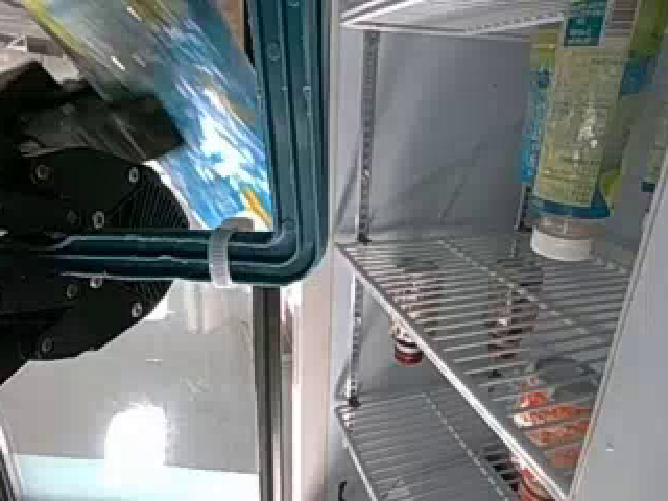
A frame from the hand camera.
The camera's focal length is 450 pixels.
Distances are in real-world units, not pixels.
Measured point to point, point (462,38) and point (155,330) are 62 centimetres apart.
Between point (399,385) and point (351,30), the more distant from the lens is point (399,385).
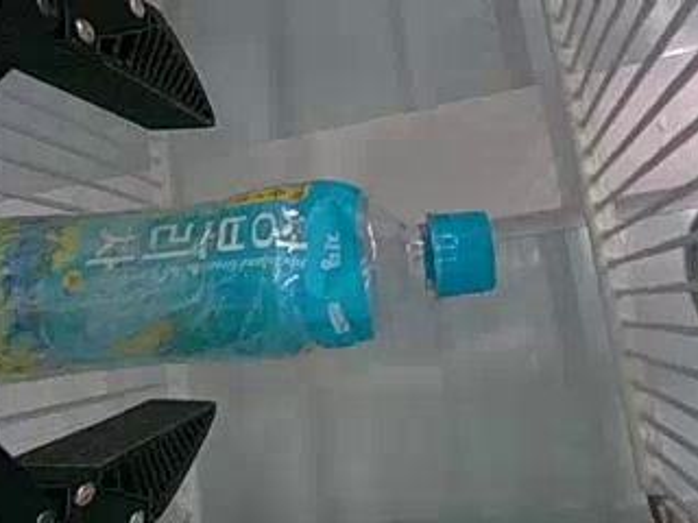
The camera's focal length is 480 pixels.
Measured point to point, point (186,500) and point (635,434) are 28 centimetres apart.
Between point (524,151) and point (635,434), the more distant from the lens is point (524,151).
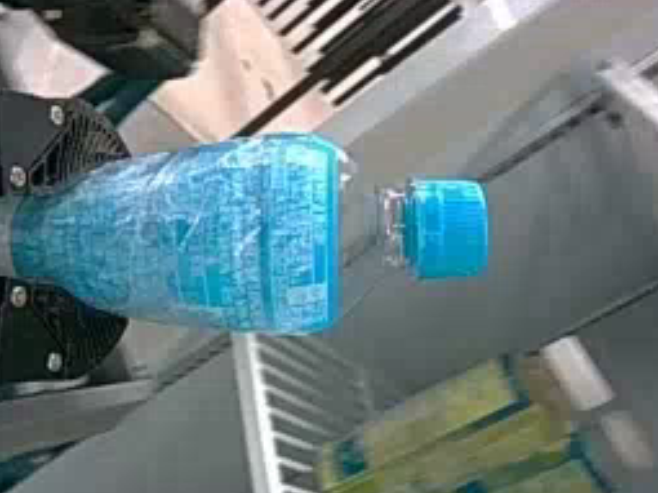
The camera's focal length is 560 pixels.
Measured point to point, point (648,40) and point (223,101) are 130 centimetres apart.
